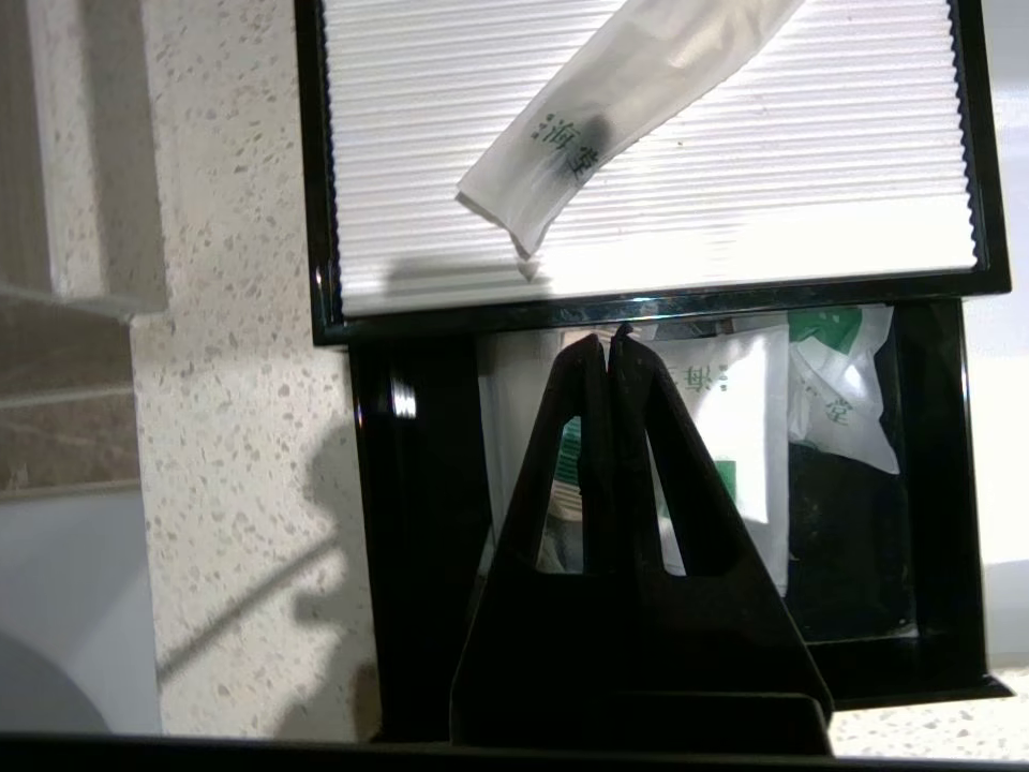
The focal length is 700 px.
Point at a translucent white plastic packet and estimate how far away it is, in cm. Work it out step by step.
Location: (669, 46)
Endpoints: (584, 47), (655, 127)
Size in the image = sqrt((655 - 584)**2 + (127 - 47)**2) = 107 px
Physical size ~ 3.5 cm
Depth = focal length * physical size / size in the image = 700 * 3.5 / 107 = 22.9 cm
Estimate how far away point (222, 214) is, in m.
0.287
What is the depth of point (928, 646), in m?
0.257
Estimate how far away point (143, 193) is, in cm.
27.8
